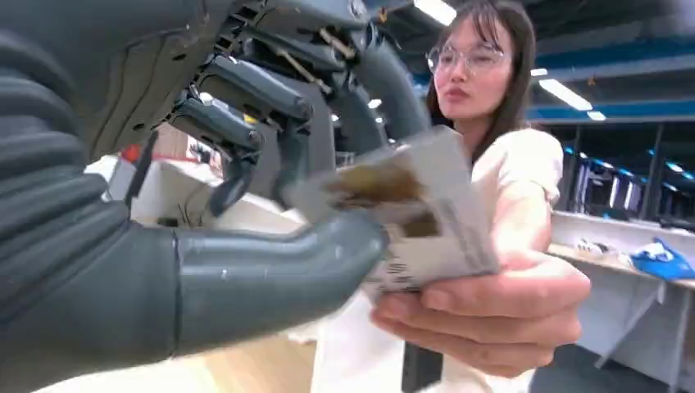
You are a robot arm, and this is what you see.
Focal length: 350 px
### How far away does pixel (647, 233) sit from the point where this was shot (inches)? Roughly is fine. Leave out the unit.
67

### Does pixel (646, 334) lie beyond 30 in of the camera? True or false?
True.

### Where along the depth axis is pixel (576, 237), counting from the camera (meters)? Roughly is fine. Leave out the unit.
1.90

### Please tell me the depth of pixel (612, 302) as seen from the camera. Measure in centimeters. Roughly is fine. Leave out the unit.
181

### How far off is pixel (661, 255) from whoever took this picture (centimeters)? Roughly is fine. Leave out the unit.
159

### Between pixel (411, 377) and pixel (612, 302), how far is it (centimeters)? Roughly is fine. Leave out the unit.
200

